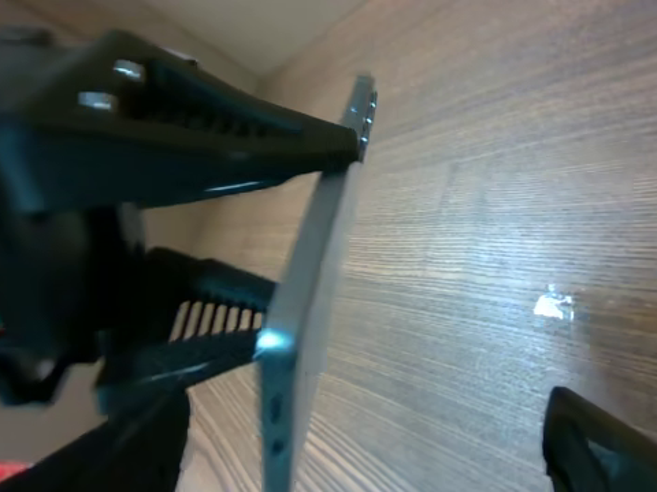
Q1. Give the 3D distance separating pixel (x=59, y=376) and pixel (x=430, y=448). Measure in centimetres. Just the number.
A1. 20.3

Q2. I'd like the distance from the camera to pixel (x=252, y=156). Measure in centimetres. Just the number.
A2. 10.8

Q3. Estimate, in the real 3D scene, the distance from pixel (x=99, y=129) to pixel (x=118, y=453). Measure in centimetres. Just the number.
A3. 6.1

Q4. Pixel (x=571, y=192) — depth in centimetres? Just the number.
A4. 24.5

